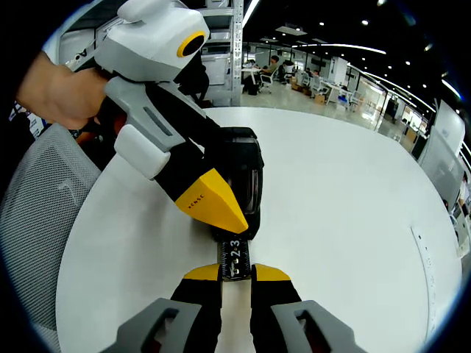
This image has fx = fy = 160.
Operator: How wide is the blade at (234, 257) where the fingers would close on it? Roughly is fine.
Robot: Roughly 2 cm.
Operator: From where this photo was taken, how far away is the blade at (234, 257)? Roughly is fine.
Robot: Roughly 12 cm.
